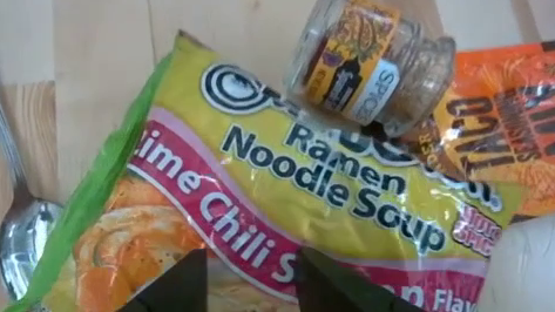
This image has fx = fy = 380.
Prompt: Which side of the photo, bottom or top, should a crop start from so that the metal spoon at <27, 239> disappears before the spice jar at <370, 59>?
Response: bottom

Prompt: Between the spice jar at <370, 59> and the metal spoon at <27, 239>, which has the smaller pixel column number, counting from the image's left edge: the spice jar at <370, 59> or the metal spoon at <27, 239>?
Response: the metal spoon

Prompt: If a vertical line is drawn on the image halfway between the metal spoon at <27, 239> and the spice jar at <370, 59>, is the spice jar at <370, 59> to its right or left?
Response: right

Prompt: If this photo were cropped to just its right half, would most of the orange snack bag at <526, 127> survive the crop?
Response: yes

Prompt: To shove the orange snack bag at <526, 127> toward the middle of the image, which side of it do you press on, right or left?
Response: right

